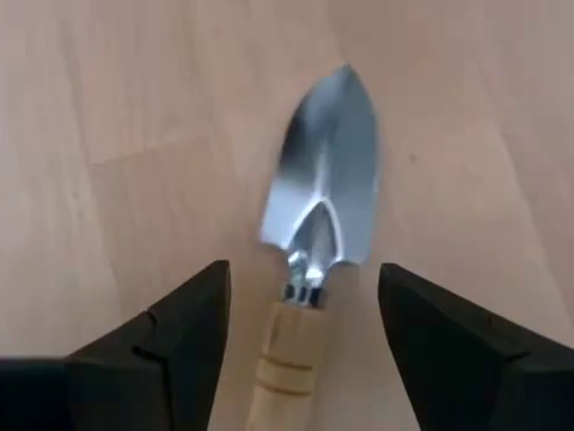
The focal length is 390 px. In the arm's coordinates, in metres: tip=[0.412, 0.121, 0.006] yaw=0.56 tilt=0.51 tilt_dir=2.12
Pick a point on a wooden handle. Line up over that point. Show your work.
Wooden handle: pixel (295, 328)
Going straight down, the gripper lands at: (304, 279)
Error right in the image ≈ -0.002 m
Error up in the image ≈ -0.015 m
Image right, in the arm's axes = (cos(yaw), sin(yaw)) = (cos(0.56), sin(0.56)) = (0.847, 0.531)
Image up, in the arm's axes = (-sin(yaw), cos(yaw)) = (-0.531, 0.847)
Move = error right * image right + error up * image up = -0.002 * (0.847, 0.531) + (-0.015) * (-0.531, 0.847) = (0.006, -0.014) m
New position = tip + move = (0.412, 0.121) + (0.006, -0.014) = (0.418, 0.107) m
Length of the move = sqrt(0.006^2 + (-0.014)^2) = 0.015 m
Lined up before the move (within 0.02 m)? 0.015 < 0.02, so yes
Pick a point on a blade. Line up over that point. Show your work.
Blade: pixel (317, 226)
Going straight down, the gripper lands at: (304, 279)
Error right in the image ≈ 0.004 m
Error up in the image ≈ 0.016 m
Image right, in the arm's axes = (cos(yaw), sin(yaw)) = (cos(0.56), sin(0.56)) = (0.847, 0.531)
Image up, in the arm's axes = (-sin(yaw), cos(yaw)) = (-0.531, 0.847)
Move = error right * image right + error up * image up = 0.004 * (0.847, 0.531) + 0.016 * (-0.531, 0.847) = (-0.005, 0.016) m
New position = tip + move = (0.412, 0.121) + (-0.005, 0.016) = (0.407, 0.137) m
Length of the move = sqrt((-0.005)^2 + 0.016^2) = 0.017 m
Lined up before the move (within 0.02 m)? 0.017 < 0.02, so yes
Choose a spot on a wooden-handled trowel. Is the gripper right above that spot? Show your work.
Wooden-handled trowel: pixel (323, 195)
Going straight down, the gripper lands at: (304, 279)
Error right in the image ≈ 0.006 m
Error up in the image ≈ 0.027 m
Image right, in the arm's axes = (cos(yaw), sin(yaw)) = (cos(0.56), sin(0.56)) = (0.847, 0.531)
Image up, in the arm's axes = (-sin(yaw), cos(yaw)) = (-0.531, 0.847)
Move = error right * image right + error up * image up = 0.006 * (0.847, 0.531) + 0.027 * (-0.531, 0.847) = (-0.009, 0.026) m
New position = tip + move = (0.412, 0.121) + (-0.009, 0.026) = (0.403, 0.147) m
Length of the move = sqrt((-0.009)^2 + 0.026^2) = 0.028 m
Lined up (within 0.02 m)? 0.028 >= 0.02, so no
